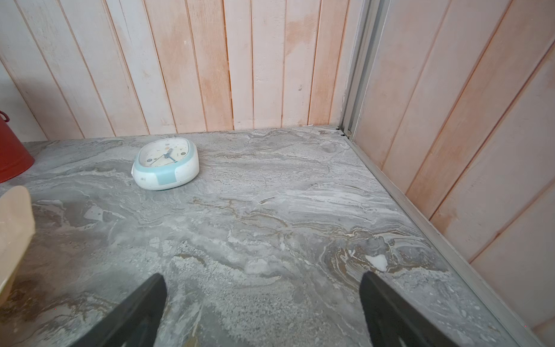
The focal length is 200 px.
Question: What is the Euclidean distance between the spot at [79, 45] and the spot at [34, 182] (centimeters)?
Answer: 24.6 centimeters

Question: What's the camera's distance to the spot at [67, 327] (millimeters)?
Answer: 162 millimeters

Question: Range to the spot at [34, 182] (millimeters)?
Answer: 296 millimeters

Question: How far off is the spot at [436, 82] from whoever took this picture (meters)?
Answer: 0.310 meters

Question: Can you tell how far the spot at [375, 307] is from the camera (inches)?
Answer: 3.5 inches

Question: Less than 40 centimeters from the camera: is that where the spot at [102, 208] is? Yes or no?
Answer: Yes

